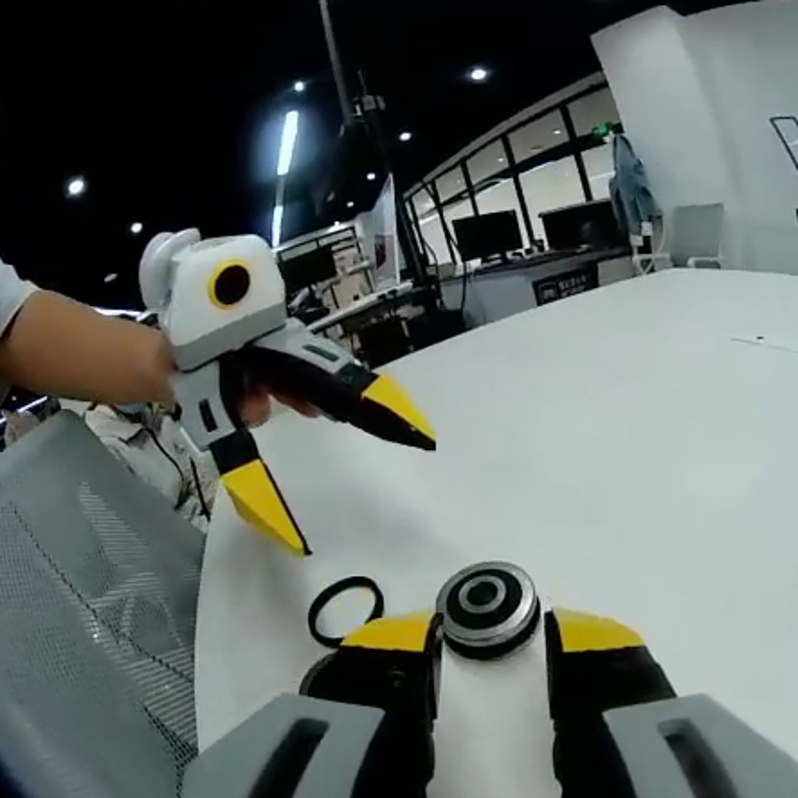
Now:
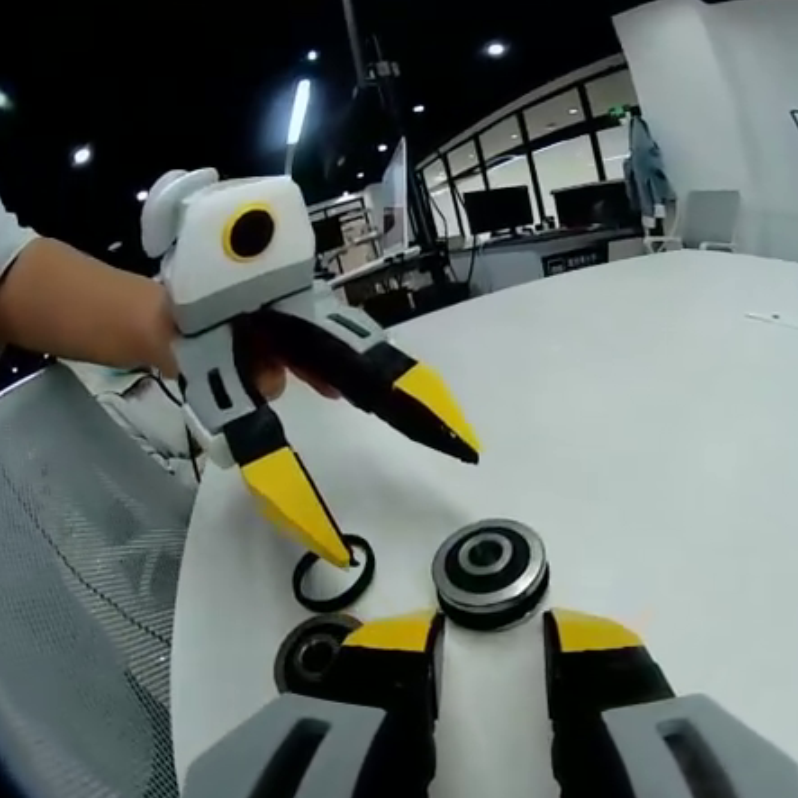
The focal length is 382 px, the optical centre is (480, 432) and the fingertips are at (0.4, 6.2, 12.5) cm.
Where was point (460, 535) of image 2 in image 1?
[459, 577]
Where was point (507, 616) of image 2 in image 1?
[503, 648]
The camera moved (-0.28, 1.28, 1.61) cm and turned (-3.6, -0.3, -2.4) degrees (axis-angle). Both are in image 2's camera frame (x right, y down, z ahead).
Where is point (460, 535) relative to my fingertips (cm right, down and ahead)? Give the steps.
In image 1: (459, 577)
Lens distortion: too large to triangulate
Depth by eye: about 14.5 cm
Right of the camera = (x - centre x) * depth / focal length = (460 - 480) * 14.5 / 382 = -0.8 cm
Down from the camera = (y - centre y) * depth / focal length = (535 - 432) * 14.5 / 382 = 3.9 cm
From the fingertips = (right, down, depth) - fingertips = (-0.8, 3.9, 14.5) - (0.4, 6.2, 12.5) = (-1.2, -2.3, 2.0) cm
Between the fingers? no
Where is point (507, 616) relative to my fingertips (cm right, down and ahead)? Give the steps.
In image 1: (503, 648)
Lens distortion: too large to triangulate
Depth by eye: about 12.0 cm
Right of the camera: about 0.9 cm
Down from the camera: about 6.3 cm
From the fingertips = (right, down, depth) - fingertips = (0.9, 6.3, 12.0) - (0.4, 6.2, 12.5) = (0.5, 0.1, -0.5) cm
Between the fingers? yes
